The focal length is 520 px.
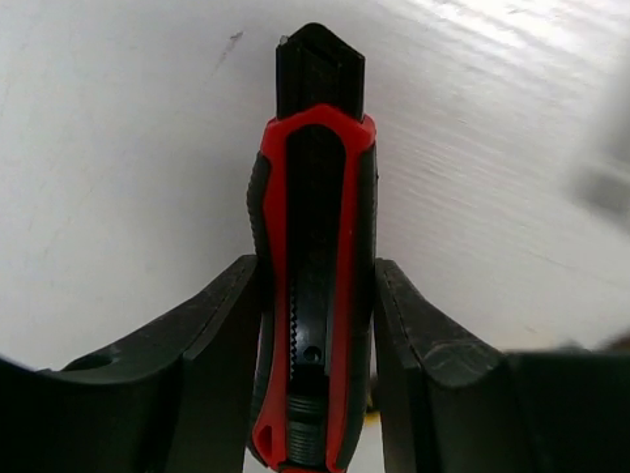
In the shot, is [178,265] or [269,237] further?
[178,265]

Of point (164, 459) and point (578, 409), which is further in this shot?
point (164, 459)

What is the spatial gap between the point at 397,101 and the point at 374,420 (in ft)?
0.427

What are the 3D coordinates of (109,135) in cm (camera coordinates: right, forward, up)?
(-6.9, 17.3, 3.4)

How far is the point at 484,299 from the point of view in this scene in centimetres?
18.7

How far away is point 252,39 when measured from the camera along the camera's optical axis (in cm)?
15.6

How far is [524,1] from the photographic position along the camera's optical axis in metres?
0.144

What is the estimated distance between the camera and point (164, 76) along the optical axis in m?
0.163

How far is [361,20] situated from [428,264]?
86 millimetres

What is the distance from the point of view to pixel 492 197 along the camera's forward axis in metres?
0.170

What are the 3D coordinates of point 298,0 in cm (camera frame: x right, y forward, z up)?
(-0.5, 15.0, 7.0)

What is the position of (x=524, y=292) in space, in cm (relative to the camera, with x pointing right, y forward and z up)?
(7.6, 18.4, -2.0)

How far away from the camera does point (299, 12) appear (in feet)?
0.496

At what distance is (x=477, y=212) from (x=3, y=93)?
0.163 m

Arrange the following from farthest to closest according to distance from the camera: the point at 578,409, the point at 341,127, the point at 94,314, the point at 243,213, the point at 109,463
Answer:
the point at 94,314
the point at 243,213
the point at 341,127
the point at 109,463
the point at 578,409

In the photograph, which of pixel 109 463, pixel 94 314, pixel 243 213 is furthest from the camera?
pixel 94 314

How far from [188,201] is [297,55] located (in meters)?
0.083

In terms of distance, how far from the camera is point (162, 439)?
0.217 feet

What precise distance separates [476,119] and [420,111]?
1.8 centimetres

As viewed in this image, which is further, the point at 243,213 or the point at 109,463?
the point at 243,213

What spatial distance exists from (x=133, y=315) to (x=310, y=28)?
138 mm

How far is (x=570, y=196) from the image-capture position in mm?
167

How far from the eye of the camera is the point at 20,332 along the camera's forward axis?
8.32 inches
